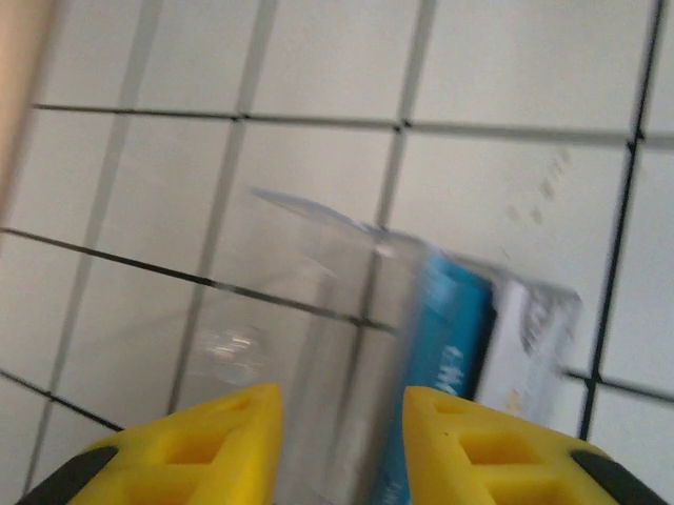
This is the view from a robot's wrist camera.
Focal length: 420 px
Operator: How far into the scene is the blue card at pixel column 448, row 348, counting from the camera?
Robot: Around 0.130 m.
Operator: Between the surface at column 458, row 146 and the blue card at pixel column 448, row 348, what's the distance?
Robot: Around 0.107 m.
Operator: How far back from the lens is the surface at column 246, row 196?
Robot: Around 0.238 m.
